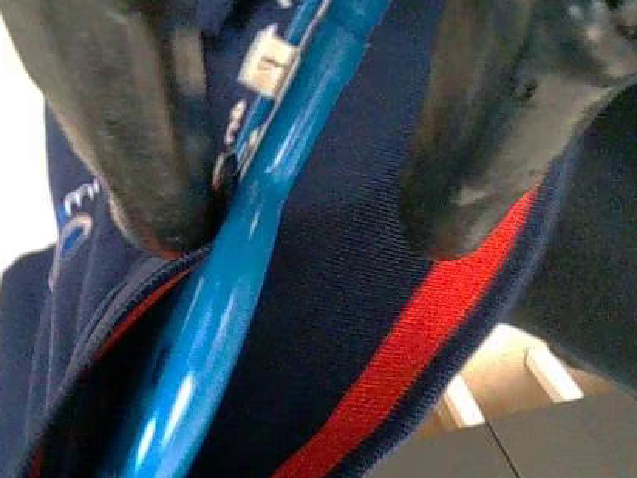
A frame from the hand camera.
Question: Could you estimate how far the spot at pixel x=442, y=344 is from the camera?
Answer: 4.3 in

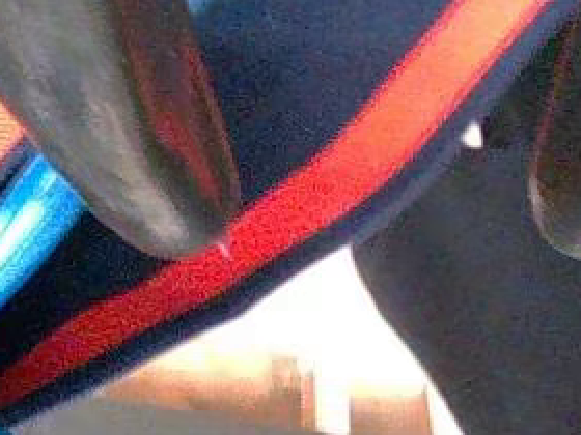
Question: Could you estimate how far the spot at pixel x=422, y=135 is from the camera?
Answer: 4.6 in

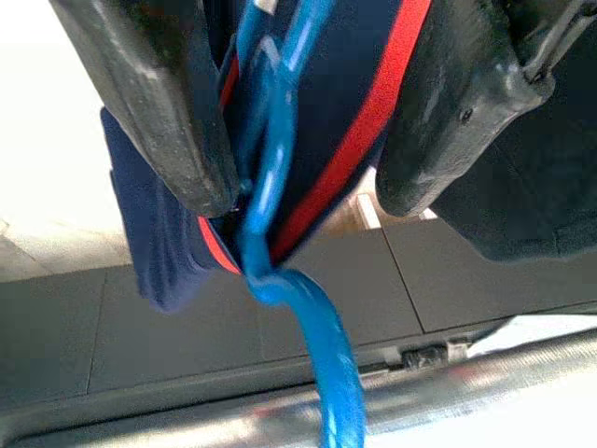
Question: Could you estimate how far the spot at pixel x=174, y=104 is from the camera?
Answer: 2.3 in

